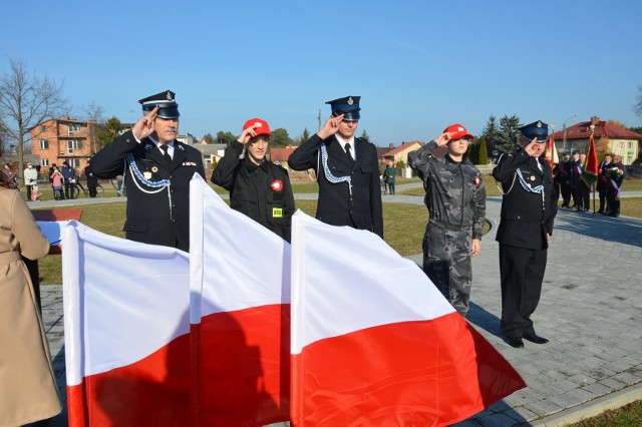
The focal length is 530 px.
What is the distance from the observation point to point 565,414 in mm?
3797

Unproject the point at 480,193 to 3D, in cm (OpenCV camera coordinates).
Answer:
(154, -19, 510)

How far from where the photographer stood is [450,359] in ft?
9.59

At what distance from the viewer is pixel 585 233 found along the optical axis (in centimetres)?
1343

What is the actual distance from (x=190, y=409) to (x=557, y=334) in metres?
4.30

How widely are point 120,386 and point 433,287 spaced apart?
66.4 inches

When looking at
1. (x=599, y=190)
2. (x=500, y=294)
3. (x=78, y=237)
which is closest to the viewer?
(x=78, y=237)

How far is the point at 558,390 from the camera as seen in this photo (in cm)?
424

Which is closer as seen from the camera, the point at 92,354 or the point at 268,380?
the point at 92,354

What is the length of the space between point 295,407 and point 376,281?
729 millimetres

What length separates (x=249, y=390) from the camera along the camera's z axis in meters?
2.93

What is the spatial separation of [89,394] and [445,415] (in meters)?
1.81

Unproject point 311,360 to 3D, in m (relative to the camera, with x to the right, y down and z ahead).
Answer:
(-0.05, 0.71, 2.57)

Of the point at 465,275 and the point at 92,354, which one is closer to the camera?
the point at 92,354

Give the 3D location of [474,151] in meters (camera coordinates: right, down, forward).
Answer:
(18.31, -7.34, 63.16)

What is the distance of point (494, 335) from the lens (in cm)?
560

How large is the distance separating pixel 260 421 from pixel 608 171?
17661 mm

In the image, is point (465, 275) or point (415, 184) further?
point (415, 184)

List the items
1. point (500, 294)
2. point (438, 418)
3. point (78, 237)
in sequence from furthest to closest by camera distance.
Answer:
point (500, 294)
point (438, 418)
point (78, 237)

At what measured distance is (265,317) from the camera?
2.92m

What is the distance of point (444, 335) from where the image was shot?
2.91m

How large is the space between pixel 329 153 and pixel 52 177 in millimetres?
26869

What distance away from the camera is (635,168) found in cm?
4706
